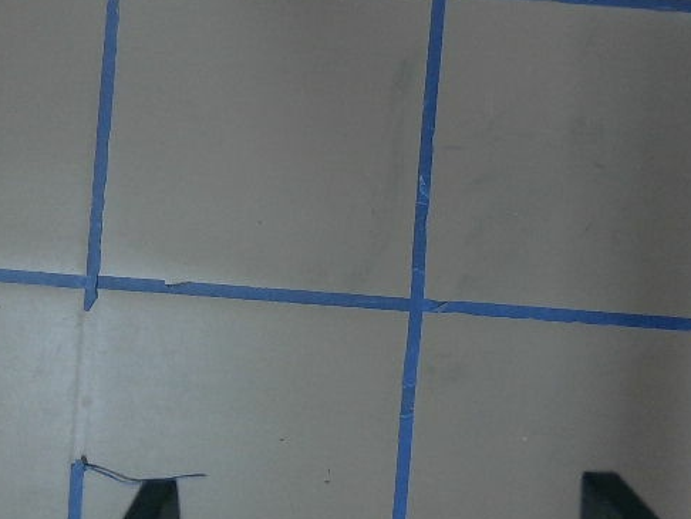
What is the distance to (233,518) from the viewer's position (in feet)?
1.65

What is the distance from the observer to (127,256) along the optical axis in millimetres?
495

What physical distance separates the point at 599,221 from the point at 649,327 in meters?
0.09

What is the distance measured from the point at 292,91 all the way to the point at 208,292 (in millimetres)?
164

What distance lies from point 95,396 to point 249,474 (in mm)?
131

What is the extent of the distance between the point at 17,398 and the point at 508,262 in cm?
38.6

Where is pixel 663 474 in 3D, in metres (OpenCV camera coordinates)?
(0.242, 0.163, 0.511)

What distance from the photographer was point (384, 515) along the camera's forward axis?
1.660 feet

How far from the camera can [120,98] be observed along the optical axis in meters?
0.49

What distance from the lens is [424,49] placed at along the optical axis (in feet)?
1.63

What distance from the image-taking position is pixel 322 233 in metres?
0.50

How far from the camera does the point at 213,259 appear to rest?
497 mm

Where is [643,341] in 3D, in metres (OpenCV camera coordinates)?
(0.225, 0.062, 0.507)

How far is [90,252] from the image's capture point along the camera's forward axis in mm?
495

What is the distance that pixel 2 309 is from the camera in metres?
0.49

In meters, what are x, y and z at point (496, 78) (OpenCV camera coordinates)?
(0.113, -0.136, 0.498)

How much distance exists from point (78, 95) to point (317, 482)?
1.127ft

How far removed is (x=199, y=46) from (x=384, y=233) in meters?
0.20
